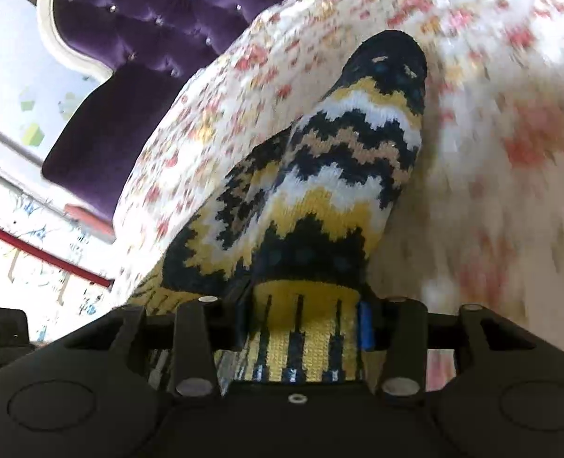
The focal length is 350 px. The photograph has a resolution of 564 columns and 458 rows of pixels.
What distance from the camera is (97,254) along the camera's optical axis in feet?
3.709

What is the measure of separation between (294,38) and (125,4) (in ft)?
1.477

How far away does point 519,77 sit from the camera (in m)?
0.159

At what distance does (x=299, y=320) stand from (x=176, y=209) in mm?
321

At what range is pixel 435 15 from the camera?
23.6 cm

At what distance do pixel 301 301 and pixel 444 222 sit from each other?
0.314 feet

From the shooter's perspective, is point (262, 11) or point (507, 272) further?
point (262, 11)

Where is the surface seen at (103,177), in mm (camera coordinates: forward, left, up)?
(647, 369, 100)

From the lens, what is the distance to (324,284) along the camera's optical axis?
10.7 centimetres

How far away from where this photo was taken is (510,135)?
15.1 cm

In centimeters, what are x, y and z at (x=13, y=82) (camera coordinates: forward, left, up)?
(64.1, 70.1, 35.7)

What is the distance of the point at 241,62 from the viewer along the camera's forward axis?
1.436 feet

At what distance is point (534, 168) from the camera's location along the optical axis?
0.444 ft

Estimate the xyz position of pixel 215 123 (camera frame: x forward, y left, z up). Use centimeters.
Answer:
(43.1, 8.6, 13.5)

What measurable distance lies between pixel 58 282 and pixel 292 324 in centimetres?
134.9

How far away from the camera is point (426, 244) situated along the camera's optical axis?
16.1 cm

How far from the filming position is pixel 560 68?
0.139m

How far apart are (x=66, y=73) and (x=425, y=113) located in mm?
909

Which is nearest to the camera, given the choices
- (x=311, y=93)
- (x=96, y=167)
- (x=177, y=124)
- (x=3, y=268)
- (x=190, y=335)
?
(x=190, y=335)

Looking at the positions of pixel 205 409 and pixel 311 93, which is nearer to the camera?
pixel 205 409

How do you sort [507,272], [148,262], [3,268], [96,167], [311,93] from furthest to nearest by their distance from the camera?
[3,268], [96,167], [148,262], [311,93], [507,272]

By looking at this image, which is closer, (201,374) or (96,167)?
(201,374)

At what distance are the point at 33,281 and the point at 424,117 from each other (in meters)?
1.375
